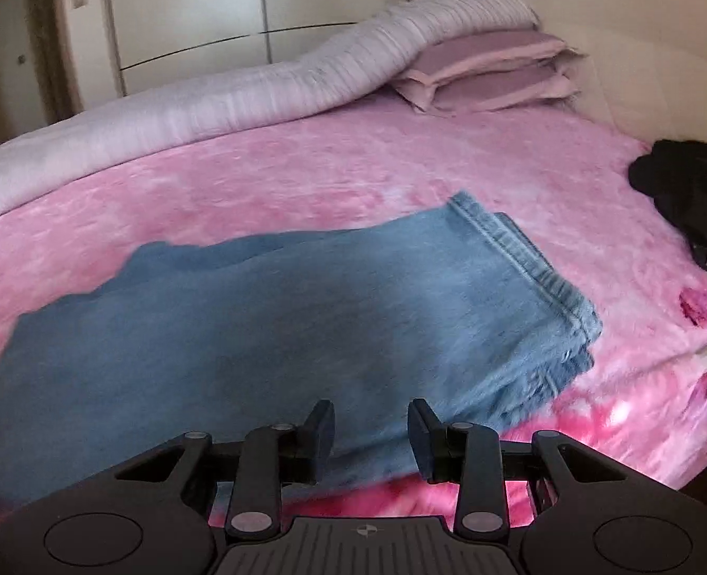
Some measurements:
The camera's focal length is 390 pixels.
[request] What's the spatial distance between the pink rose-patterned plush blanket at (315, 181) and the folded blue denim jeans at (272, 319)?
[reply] roughly 33 cm
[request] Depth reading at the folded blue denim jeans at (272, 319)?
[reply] Around 26 cm.
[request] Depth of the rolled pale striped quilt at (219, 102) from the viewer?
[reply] Depth: 76 cm.
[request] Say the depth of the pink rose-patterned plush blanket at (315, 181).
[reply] I'd estimate 54 cm.
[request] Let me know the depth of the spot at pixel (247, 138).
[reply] The camera is 75 cm from the spot at pixel (247, 138).
